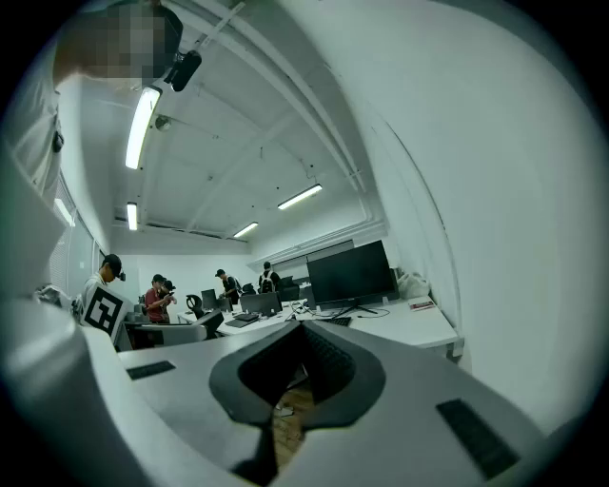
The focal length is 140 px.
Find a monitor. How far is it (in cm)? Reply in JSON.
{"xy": [358, 273], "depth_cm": 95.0}
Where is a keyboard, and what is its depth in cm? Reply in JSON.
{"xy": [343, 321], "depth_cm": 80.8}
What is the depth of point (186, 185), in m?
2.373
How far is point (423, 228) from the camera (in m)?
0.653
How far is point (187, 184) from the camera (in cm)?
237.8
